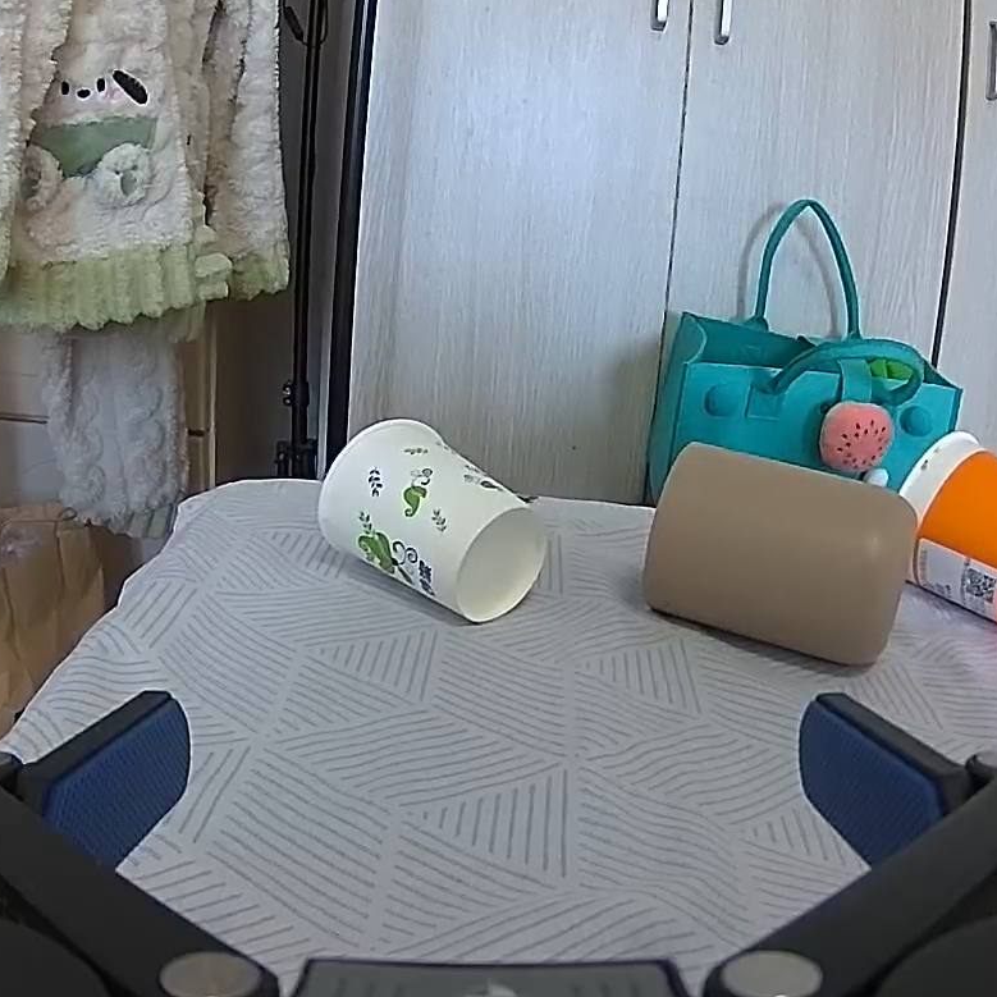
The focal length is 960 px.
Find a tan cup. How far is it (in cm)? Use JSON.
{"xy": [777, 568], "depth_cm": 37.1}
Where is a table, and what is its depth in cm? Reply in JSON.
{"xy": [474, 790], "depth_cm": 28.3}
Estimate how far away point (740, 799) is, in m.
0.288
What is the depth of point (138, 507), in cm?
104.9
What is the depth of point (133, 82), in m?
0.651
